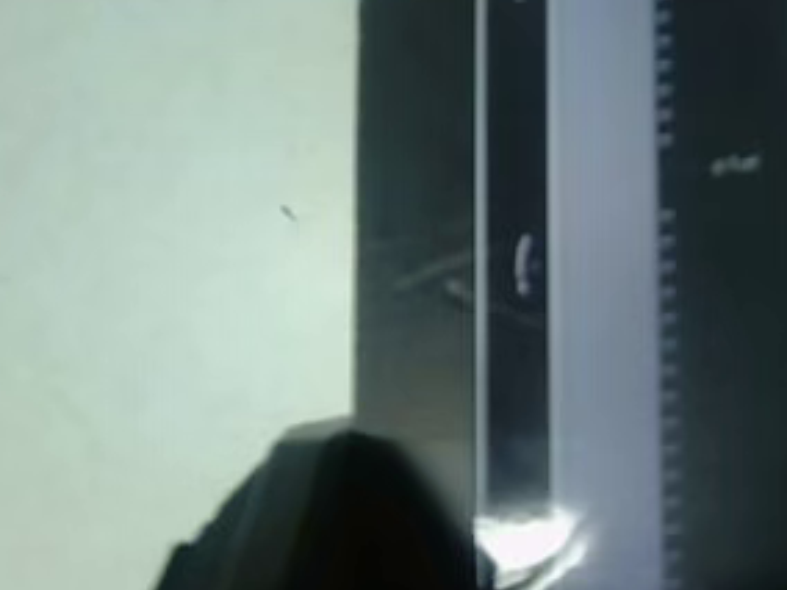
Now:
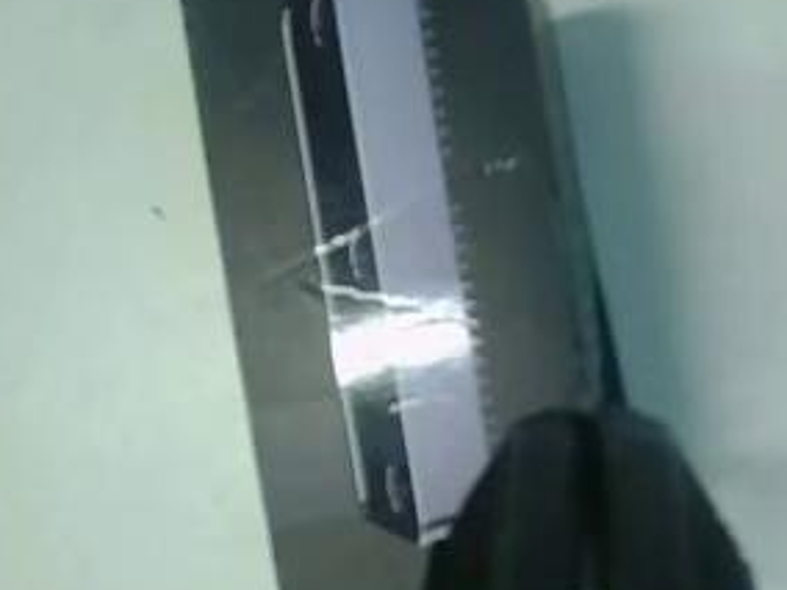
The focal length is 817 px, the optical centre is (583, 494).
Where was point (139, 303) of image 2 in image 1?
[256, 306]
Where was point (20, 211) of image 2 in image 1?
[122, 196]
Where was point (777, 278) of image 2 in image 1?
out of view
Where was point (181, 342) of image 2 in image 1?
[302, 353]
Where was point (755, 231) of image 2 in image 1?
out of view
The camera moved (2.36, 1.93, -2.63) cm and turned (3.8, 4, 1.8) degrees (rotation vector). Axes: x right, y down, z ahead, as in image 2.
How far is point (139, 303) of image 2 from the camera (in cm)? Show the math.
Match in image 1: (256, 306)
Lens distortion: small
Corrected for the turn = (256, 306) rotated by (-3.8, -4, -1.8) degrees = (187, 369)
Disparity in y = 369 - 303 = 66 px
Pixels from centre = 369 - 494 = -125 px
Depth = (focal length * move down - pixels from centre * move ahead) / disparity = (817 * 1.93 - (-125) * (-2.63)) / 66 = (1576.81 - 328.75) / 66 = 1248.06 / 66 = 18.9 cm
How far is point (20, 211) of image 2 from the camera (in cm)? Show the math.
Match in image 1: (122, 196)
Lens distortion: small
Corrected for the turn = (122, 196) rotated by (-3.8, -4, -1.8) degrees = (46, 260)
Disparity in y = 260 - 211 = 49 px
Pixels from centre = 260 - 494 = -234 px
Depth = (focal length * move down - pixels from centre * move ahead) / disparity = (817 * 1.93 - (-234) * (-2.63)) / 49 = (1576.81 - 615.42) / 49 = 961.39 / 49 = 19.6 cm
